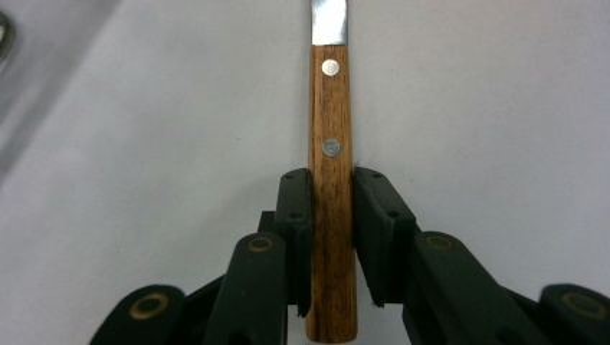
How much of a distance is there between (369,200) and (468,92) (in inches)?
2.64

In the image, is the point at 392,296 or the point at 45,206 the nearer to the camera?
the point at 392,296

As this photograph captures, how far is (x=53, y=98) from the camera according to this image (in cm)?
11.6

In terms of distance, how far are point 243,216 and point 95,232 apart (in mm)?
54

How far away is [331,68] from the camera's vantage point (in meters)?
0.10

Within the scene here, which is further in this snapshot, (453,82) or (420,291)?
(453,82)

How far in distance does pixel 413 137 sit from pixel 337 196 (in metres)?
0.04

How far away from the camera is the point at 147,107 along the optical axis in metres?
0.12

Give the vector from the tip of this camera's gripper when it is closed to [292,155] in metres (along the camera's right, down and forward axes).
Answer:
(-0.014, -0.014, 0.000)

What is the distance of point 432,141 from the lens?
113 mm

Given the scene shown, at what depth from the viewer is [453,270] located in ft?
0.19

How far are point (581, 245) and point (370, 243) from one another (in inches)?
3.50

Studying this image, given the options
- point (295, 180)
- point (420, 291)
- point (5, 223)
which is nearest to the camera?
point (420, 291)

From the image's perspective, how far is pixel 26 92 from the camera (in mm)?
116

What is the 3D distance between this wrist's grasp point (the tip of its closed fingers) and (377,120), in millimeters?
32

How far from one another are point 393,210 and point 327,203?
23 mm

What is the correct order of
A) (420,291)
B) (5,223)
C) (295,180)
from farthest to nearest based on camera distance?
(5,223) → (295,180) → (420,291)

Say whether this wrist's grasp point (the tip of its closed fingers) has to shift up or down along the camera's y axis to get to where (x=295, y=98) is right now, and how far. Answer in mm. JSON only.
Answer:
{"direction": "up", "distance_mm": 35}

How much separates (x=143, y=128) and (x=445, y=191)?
0.369 feet

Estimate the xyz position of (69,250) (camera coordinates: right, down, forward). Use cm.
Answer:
(-8.5, 2.8, 11.1)

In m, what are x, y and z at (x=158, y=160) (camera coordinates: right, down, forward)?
(-0.053, -0.005, 0.114)

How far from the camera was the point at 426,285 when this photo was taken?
2.31 inches

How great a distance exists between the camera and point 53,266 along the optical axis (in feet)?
0.36

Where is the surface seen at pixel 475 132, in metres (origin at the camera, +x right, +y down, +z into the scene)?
(0.062, -0.015, 0.113)

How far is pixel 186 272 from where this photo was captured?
0.362 ft

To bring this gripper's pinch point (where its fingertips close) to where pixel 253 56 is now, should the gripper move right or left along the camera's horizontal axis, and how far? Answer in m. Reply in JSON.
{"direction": "left", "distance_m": 0.029}
